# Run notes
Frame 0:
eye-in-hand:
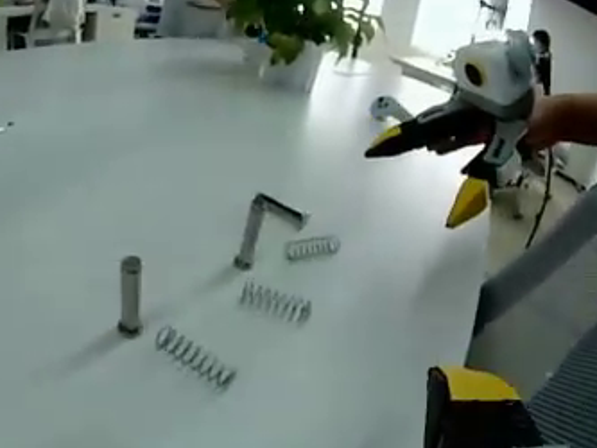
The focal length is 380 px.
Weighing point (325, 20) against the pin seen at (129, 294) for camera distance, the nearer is the pin seen at (129, 294).
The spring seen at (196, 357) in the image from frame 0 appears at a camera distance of 0.22 meters.
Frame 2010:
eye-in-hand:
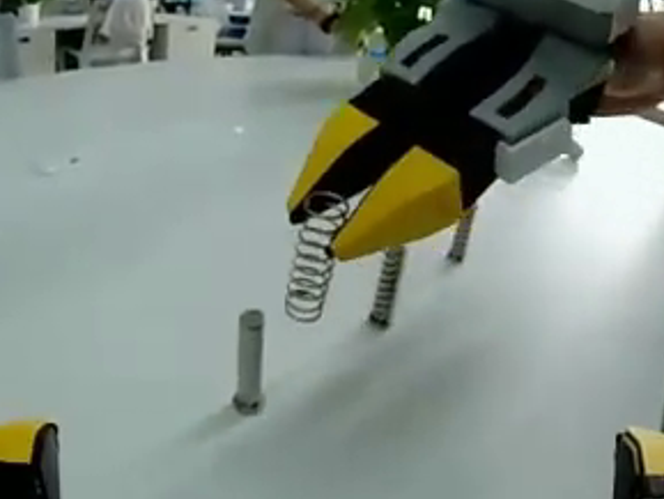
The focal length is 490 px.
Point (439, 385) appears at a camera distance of 0.27 meters.
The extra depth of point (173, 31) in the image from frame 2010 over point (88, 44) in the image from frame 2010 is 0.37 meters.
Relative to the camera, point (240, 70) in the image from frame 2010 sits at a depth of 1.16 meters.
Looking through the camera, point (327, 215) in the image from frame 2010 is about 0.17 meters away.
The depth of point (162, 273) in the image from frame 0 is 0.27 meters.
